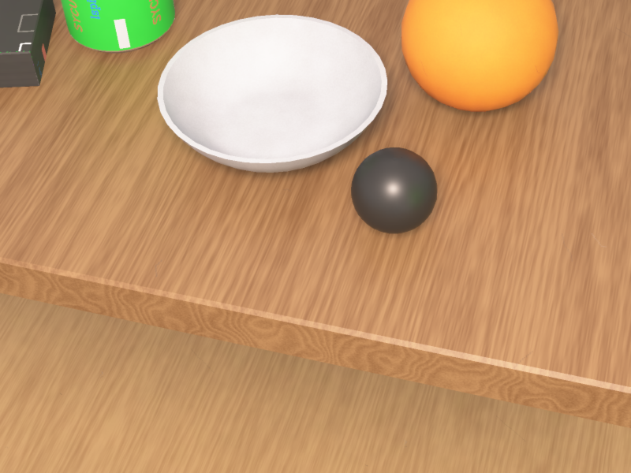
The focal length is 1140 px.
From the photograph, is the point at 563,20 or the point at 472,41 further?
the point at 563,20

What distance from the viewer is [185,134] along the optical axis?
595 millimetres

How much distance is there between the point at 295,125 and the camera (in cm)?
62.5

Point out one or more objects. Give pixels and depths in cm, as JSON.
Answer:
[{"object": "bowl", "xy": [272, 91], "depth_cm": 64.5}]

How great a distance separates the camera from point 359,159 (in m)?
0.610

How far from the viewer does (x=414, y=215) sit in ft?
1.798

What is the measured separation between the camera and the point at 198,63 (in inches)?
25.01

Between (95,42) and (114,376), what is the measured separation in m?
0.721

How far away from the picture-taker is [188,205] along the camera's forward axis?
592 mm

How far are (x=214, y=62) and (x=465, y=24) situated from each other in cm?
14.9

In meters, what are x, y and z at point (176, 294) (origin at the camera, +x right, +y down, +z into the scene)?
(-0.068, 0.028, 0.551)

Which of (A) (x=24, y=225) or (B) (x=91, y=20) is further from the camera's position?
(B) (x=91, y=20)

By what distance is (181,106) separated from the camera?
616 millimetres

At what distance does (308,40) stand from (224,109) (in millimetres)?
63

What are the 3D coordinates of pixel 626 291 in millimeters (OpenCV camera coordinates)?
(148, 26, 541)

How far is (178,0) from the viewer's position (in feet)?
2.348

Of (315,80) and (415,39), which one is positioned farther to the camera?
(315,80)

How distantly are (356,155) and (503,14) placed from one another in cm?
10.7
